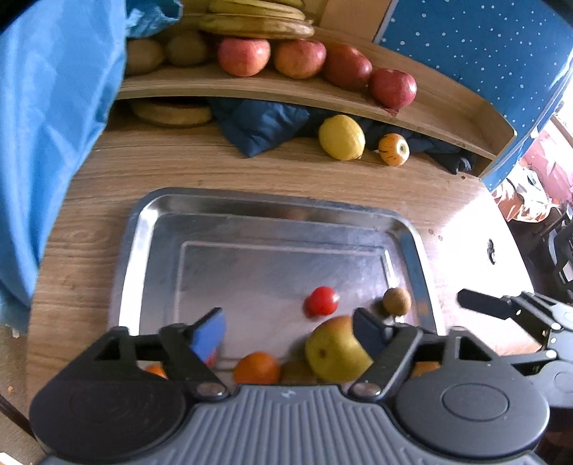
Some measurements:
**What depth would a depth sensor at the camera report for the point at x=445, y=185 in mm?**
376 millimetres

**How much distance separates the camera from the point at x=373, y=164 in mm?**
348 millimetres

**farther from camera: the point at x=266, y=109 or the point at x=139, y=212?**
The point at x=266, y=109

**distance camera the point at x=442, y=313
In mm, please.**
256 millimetres

